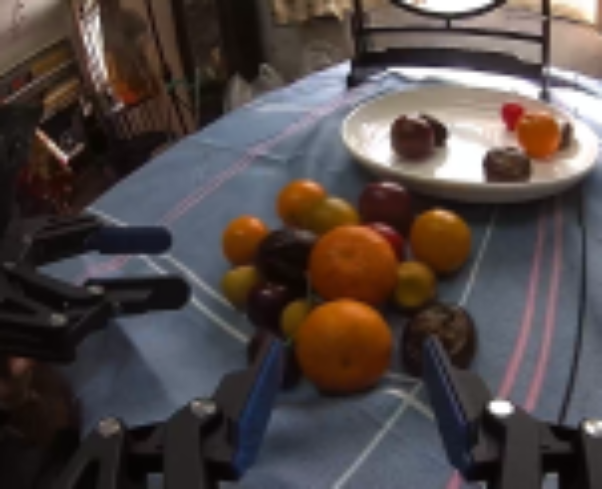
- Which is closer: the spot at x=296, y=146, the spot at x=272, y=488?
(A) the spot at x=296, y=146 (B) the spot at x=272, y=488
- B
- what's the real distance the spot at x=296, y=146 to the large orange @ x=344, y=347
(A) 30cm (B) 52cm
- A
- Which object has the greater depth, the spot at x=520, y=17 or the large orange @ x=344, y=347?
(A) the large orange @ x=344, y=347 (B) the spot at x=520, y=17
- B
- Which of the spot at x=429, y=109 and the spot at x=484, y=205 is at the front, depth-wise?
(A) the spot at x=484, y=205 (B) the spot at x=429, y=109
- A
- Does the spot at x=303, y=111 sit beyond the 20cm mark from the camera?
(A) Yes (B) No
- A
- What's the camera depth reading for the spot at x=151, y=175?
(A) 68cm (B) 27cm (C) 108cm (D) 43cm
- D
